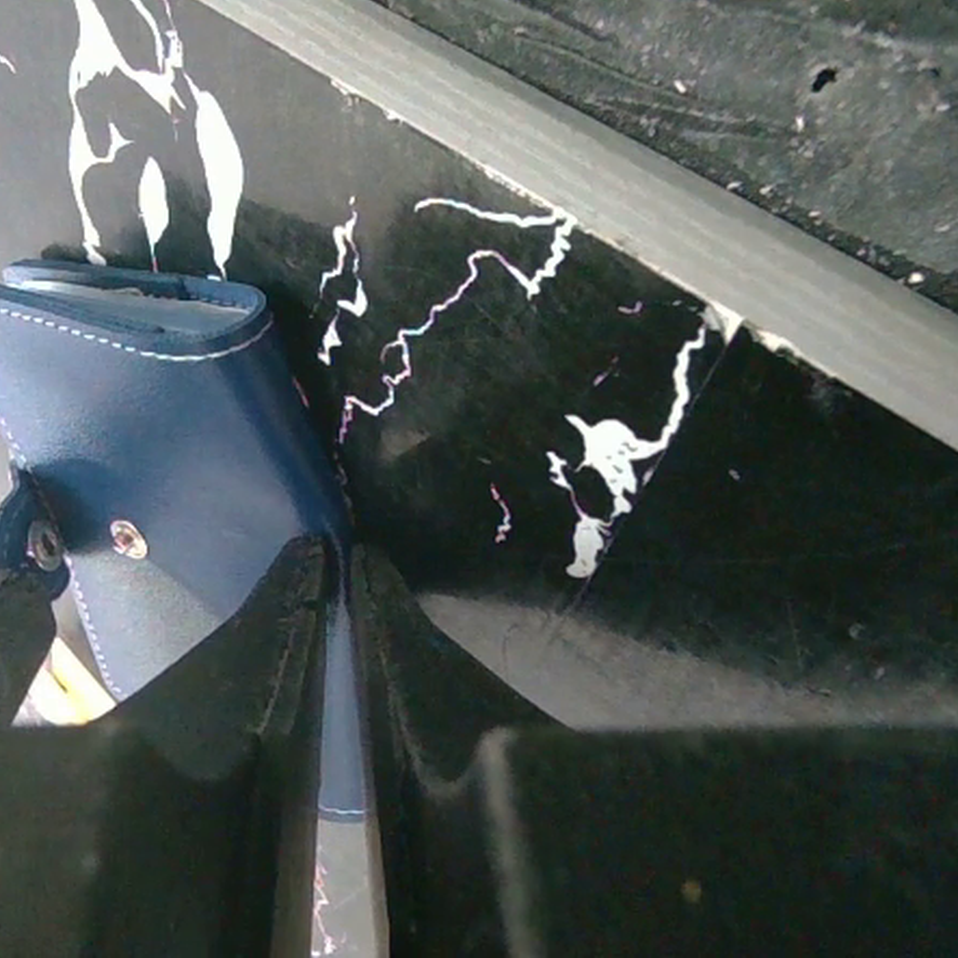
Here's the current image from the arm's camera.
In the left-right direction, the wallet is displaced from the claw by three centimetres left.
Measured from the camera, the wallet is fourteen centimetres away.
